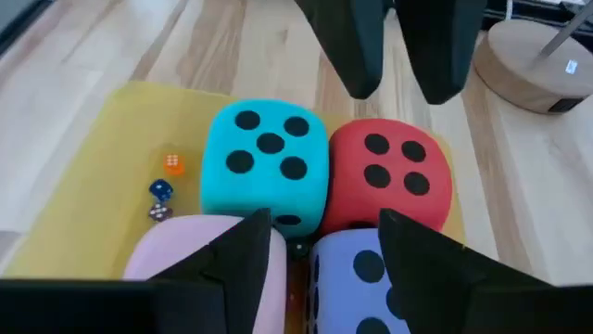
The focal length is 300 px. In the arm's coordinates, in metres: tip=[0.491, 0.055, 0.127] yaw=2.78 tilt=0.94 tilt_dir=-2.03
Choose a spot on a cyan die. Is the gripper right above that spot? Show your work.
Cyan die: pixel (267, 165)
Going straight down, the gripper lands at: (290, 291)
Error right in the picture: about -0.023 m
Error up in the picture: about 0.057 m
Picture right, in the arm's axes = (cos(yaw), sin(yaw)) = (cos(2.78), sin(2.78)) = (-0.935, 0.354)
Picture up, in the arm's axes = (-sin(yaw), cos(yaw)) = (-0.354, -0.935)
Move = error right * picture right + error up * picture up = -0.023 * (-0.935, 0.354) + 0.057 * (-0.354, -0.935) = (0.001, -0.061) m
Target = tip + move = (0.491, 0.055) + (0.001, -0.061) = (0.492, -0.006) m
Distance to move = sqrt(0.001^2 + (-0.061)^2) = 0.061 m
Lined up (within 0.02 m)? 0.061 >= 0.02, so no
